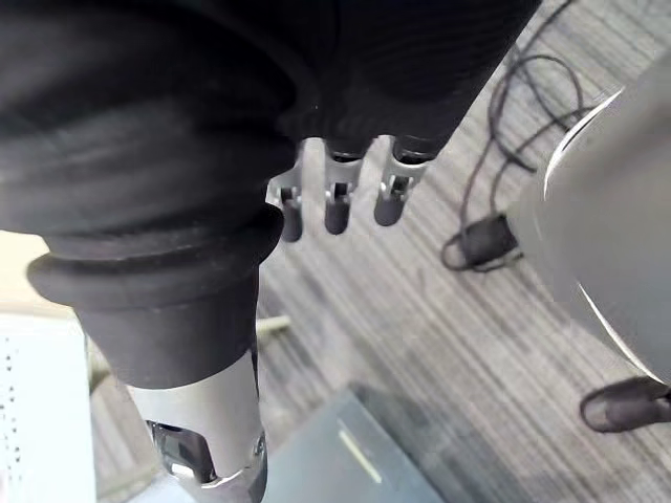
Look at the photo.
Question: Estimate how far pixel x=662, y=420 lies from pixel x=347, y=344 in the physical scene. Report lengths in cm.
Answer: 50.1 centimetres

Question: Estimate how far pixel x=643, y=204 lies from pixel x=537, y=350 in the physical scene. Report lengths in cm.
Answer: 49.2 centimetres

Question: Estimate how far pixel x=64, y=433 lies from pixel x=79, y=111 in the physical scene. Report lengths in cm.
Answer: 40.8 centimetres

